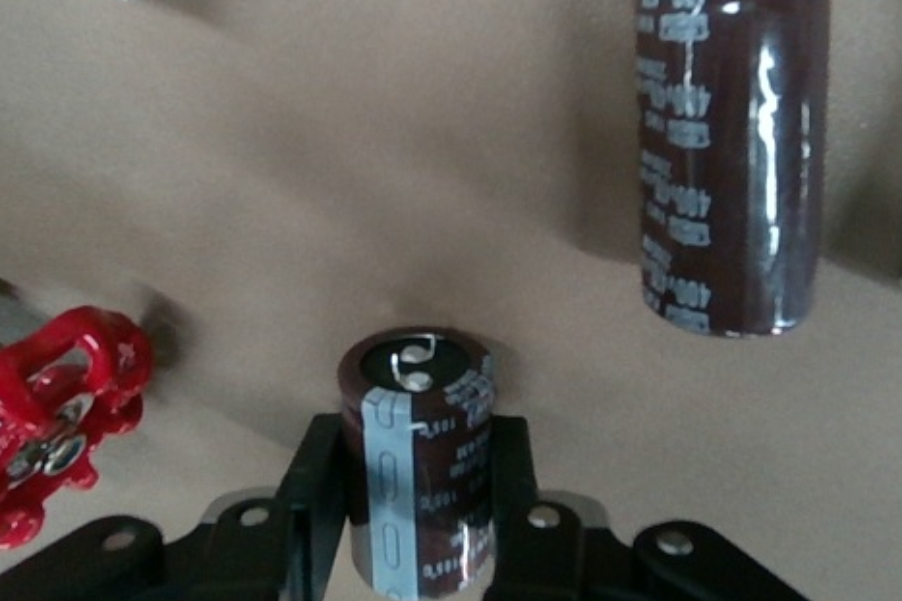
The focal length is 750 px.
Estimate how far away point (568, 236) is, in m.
0.151
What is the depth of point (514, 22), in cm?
13.7
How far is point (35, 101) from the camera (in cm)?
14.7
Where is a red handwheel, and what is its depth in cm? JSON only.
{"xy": [4, 428], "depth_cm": 12.2}
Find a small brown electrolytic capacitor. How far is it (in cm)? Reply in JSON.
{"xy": [420, 476], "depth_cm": 13.9}
